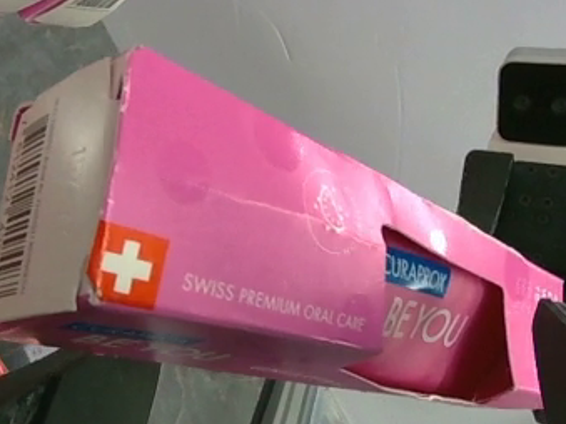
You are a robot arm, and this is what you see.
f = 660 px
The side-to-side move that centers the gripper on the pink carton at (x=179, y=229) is 2.2 cm left.
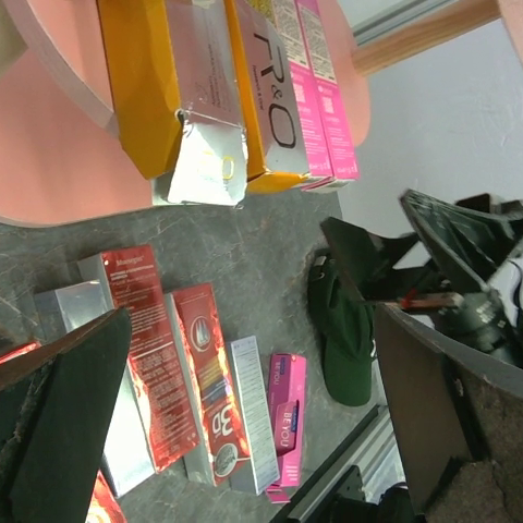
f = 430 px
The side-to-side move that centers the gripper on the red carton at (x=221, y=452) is 3.2 cm left.
